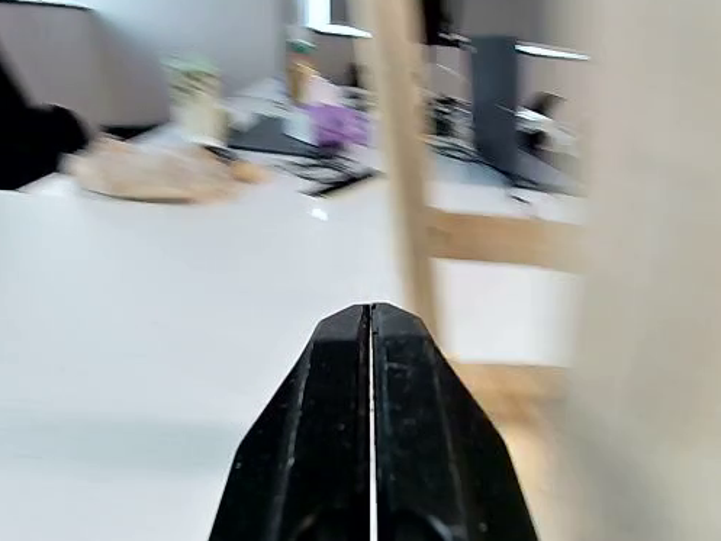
Comparing the spot at (x=73, y=190) with the spot at (x=447, y=366), the nearer to the camera is the spot at (x=447, y=366).
Comparing the spot at (x=160, y=186) with the spot at (x=322, y=189), the nearer to the camera is the spot at (x=160, y=186).
Comparing the spot at (x=493, y=464) with the spot at (x=92, y=202), the nearer to the camera is the spot at (x=493, y=464).
In camera coordinates, the spot at (x=209, y=173) has a depth of 62.5 cm.
Measured in 3D, the distance from the spot at (x=447, y=366) to the spot at (x=73, y=190) is 65.8 cm.
Straight-line distance, the spot at (x=92, y=202) to the spot at (x=493, y=464): 62.6 cm.
